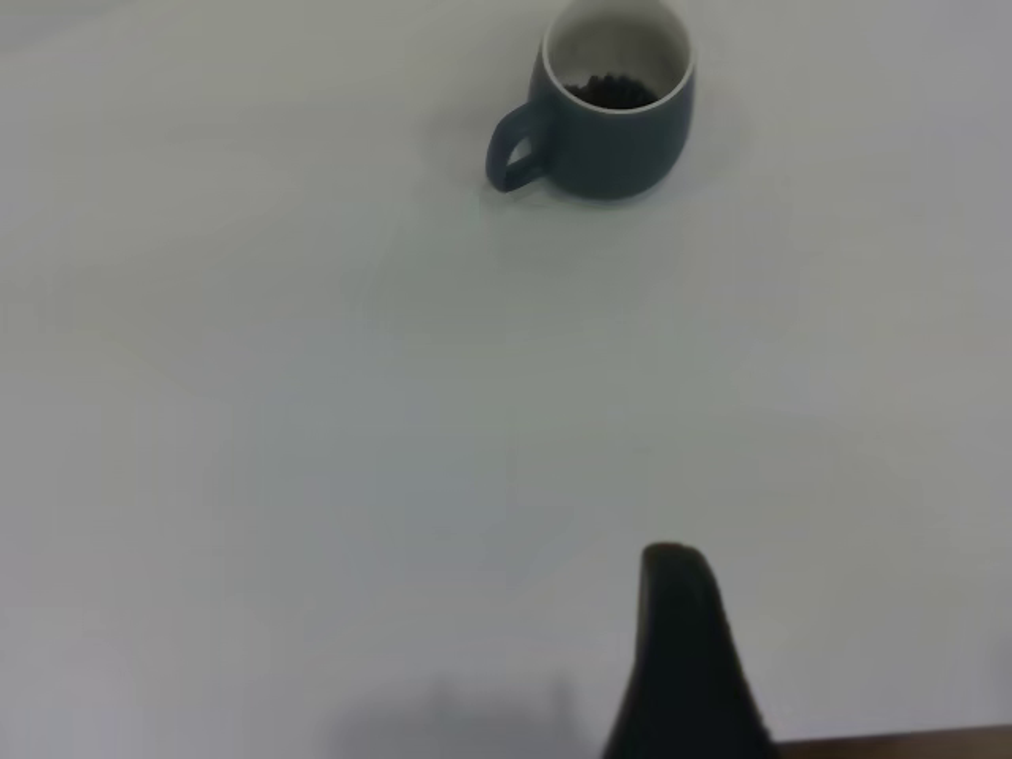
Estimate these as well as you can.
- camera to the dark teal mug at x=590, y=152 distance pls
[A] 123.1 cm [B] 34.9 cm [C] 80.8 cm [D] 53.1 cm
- D
